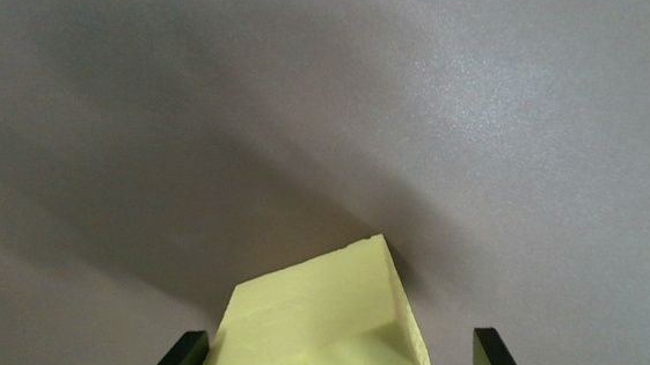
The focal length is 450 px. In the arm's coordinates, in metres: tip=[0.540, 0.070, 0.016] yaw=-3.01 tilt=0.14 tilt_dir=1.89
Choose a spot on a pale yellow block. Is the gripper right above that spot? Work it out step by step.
Pale yellow block: at (312, 356)
Spot straight below the gripper: (342, 335)
Gap right in the picture ≈ -0.006 m
Gap up in the picture ≈ 0.020 m (measured parallel to the ground, though from here the point appears below the landing spot)
Picture right, in the arm's axes = (cos(yaw), sin(yaw)) = (cos(-3.01), sin(-3.01)) = (-0.991, -0.131)
Picture up, in the arm's axes = (-sin(yaw), cos(yaw)) = (0.131, -0.991)
Move = gap right × picture right + gap up × picture up = -0.006 × (-0.991, -0.131) + 0.020 × (0.131, -0.991) = (0.009, -0.019) m
Target = tip + move = (0.540, 0.070) + (0.009, -0.019) = (0.549, 0.051) m
Length of the move = √(0.009² + (-0.019)²) = 0.021 m
Lined up (within 0.02 m)? 0.021 ≥ 0.02, so no
